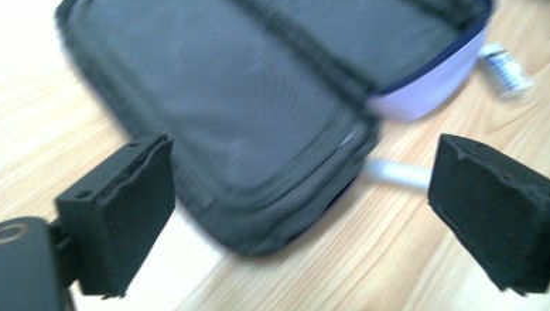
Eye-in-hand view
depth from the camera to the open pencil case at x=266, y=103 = 16.3 cm
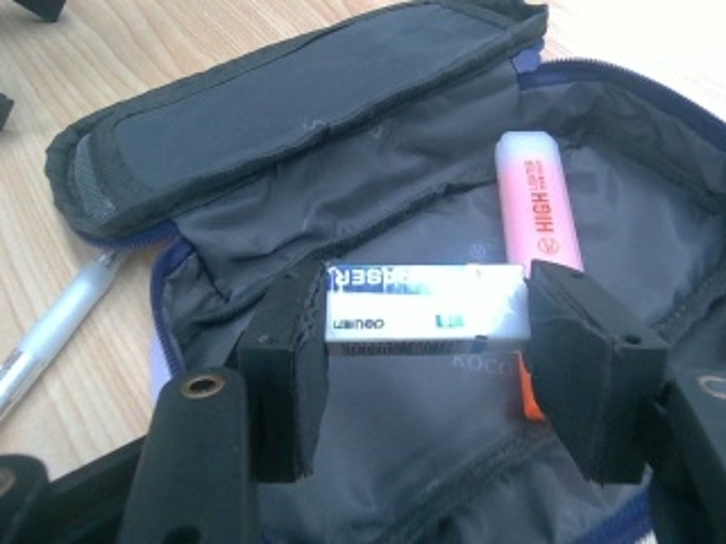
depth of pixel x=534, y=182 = 18.5 cm
